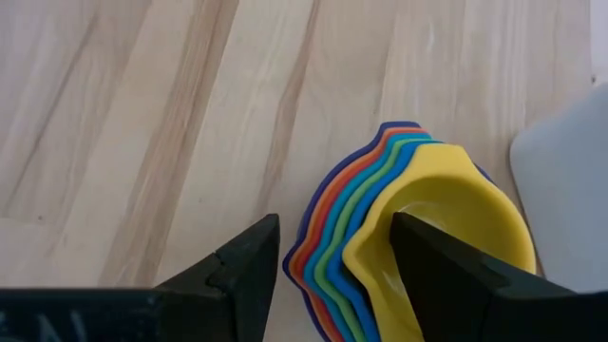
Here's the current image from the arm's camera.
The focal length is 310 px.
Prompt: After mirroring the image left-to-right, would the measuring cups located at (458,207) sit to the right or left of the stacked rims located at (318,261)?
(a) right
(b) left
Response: (b)

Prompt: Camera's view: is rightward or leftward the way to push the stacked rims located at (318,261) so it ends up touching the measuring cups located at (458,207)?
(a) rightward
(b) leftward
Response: (a)

